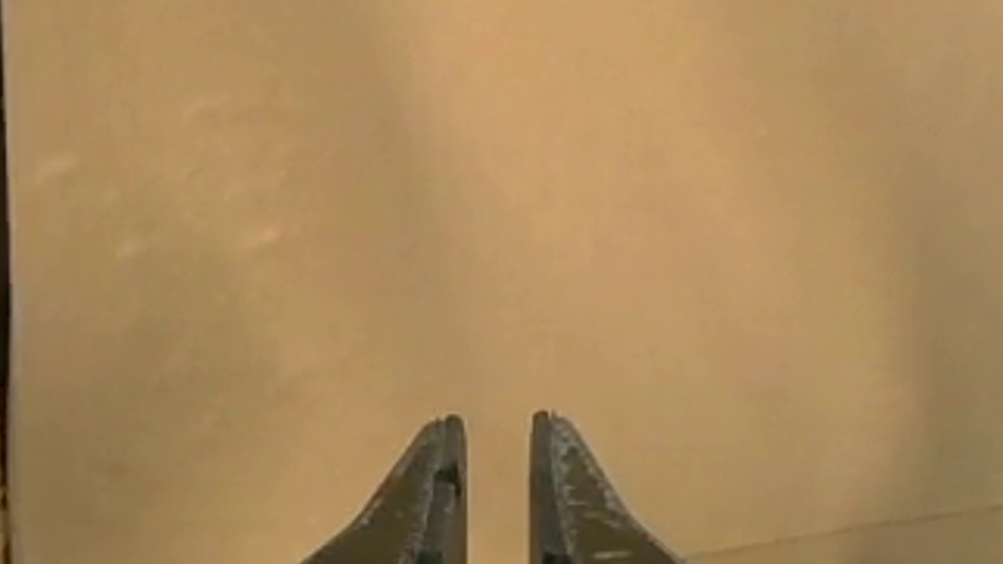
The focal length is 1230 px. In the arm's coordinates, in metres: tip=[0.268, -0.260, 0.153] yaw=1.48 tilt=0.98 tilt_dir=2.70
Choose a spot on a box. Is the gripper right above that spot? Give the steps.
Box: pixel (481, 17)
Where the gripper would land: (320, 409)
Gap right in the picture ~ 0.034 m
Gap up in the picture ~ 0.072 m
Picture right, in the arm's axes = (cos(yaw), sin(yaw)) = (cos(1.48), sin(1.48)) = (0.091, 0.996)
Picture up, in the arm's axes = (-sin(yaw), cos(yaw)) = (-0.996, 0.091)
Move = gap right * picture right + gap up * picture up = 0.034 * (0.091, 0.996) + 0.072 * (-0.996, 0.091) = (-0.069, 0.040) m
Target = tip + move = (0.268, -0.260) + (-0.069, 0.040) = (0.199, -0.220) m
Length of the move = sqrt((-0.069)**2 + 0.040**2) = 0.080 m
Lined up (within 0.02 m)? 0.080 >= 0.02, so no
